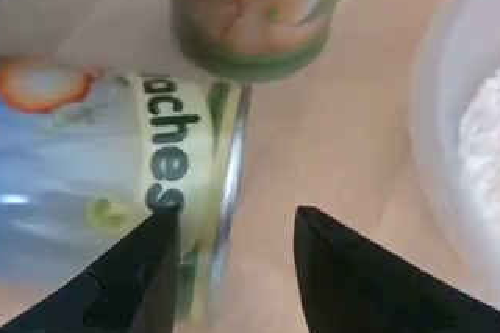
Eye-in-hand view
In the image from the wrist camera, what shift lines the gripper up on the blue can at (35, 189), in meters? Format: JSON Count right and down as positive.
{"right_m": -0.044, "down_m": -0.006}
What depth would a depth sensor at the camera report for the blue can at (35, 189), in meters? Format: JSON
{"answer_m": 0.113}
